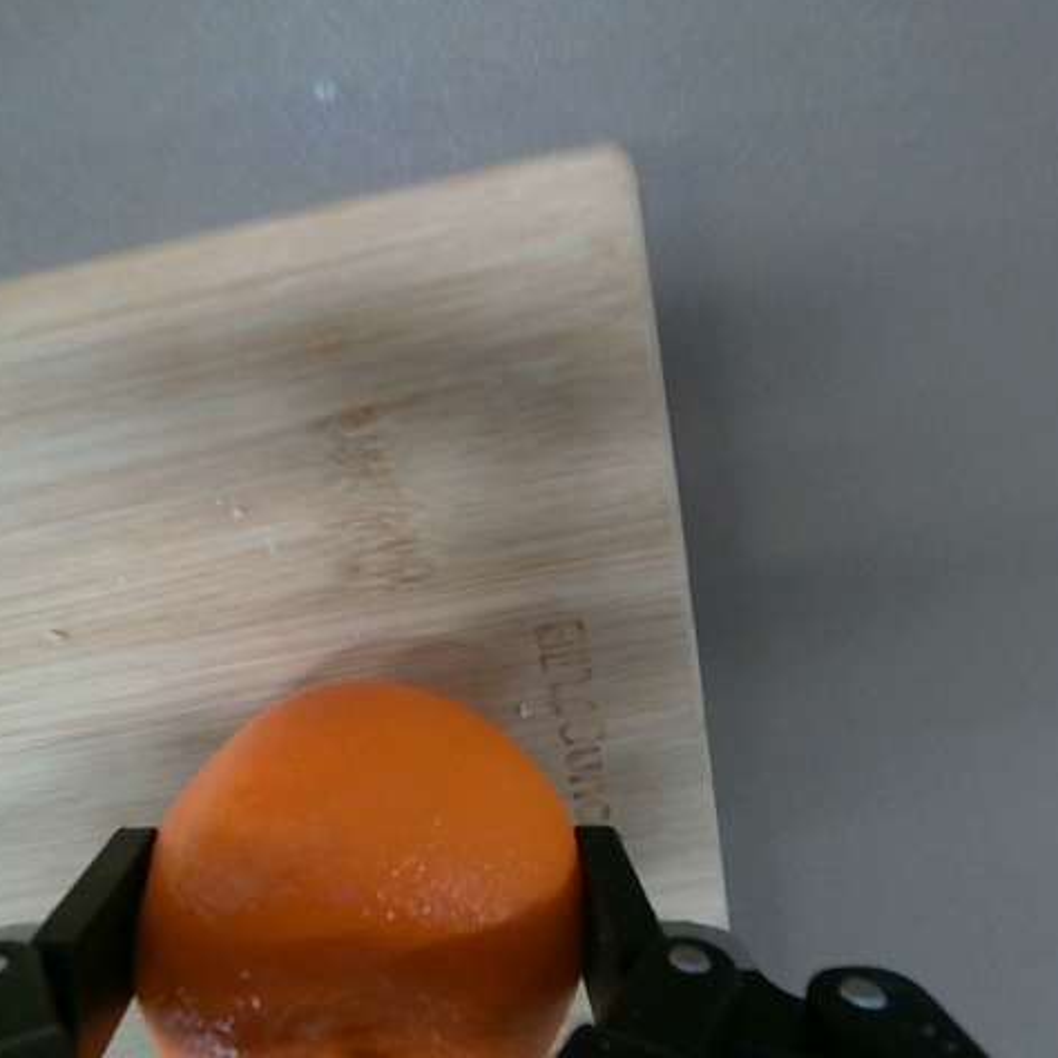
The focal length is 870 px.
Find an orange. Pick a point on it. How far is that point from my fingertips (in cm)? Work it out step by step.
Where the fingertips would meet: at (365, 859), depth ≈ 16.4 cm
Orange: at (364, 889), depth ≈ 12.0 cm
Forward = object depth - fingertip depth = 12.0 - 16.4 = -4.4 cm
Right of the fingertips ≈ 0.3 cm
Down from the fingertips ≈ -1.2 cm
Total distance = √(forward² + right² + down²) = √((-4.4)² + 0.3² + (-1.2)²) = 4.6 cm
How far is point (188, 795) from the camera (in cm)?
14.1
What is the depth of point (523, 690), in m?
0.175
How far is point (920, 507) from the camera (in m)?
0.175
